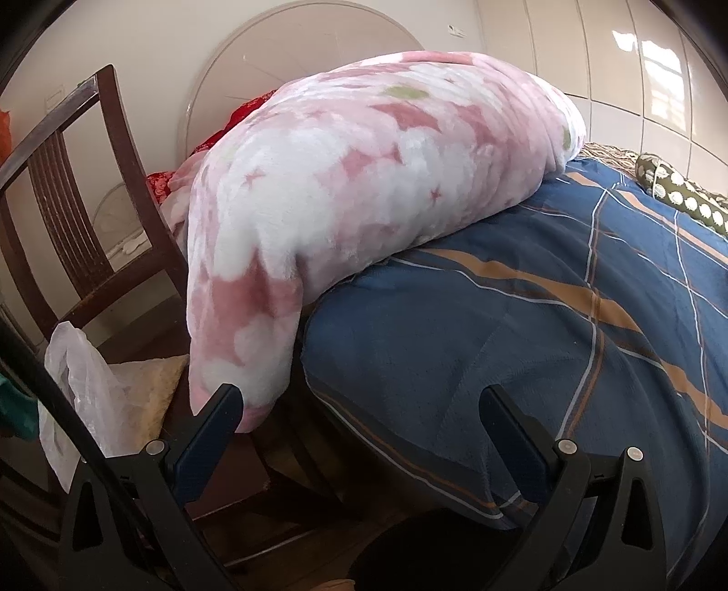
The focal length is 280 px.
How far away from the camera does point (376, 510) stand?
0.50 meters

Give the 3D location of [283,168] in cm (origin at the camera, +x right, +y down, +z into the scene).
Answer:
(-4.9, -8.7, 15.8)

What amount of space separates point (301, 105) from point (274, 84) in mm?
926

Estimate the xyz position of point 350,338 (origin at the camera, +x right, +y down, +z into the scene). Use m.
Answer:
(-0.008, 0.025, 0.206)

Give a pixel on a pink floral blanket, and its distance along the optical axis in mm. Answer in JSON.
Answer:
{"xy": [346, 195], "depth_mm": 168}

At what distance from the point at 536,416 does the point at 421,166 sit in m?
0.19

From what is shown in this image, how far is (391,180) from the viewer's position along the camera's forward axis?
180 millimetres

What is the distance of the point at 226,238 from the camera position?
16.4cm

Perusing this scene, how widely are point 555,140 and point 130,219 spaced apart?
1.08 metres

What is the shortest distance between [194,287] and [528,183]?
1.378ft

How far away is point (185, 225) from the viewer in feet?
1.49

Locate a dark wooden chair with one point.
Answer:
[68,195]

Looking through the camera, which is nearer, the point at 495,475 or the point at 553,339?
the point at 495,475

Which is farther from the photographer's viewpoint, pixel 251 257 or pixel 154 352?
pixel 154 352

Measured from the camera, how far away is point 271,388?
0.21m

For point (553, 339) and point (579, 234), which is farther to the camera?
point (579, 234)

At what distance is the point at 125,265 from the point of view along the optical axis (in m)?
0.34

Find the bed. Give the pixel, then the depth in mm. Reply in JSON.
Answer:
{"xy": [523, 327], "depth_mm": 194}

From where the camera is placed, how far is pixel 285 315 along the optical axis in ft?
0.65

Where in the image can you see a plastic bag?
(87,391)

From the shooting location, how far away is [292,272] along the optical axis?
0.17 meters
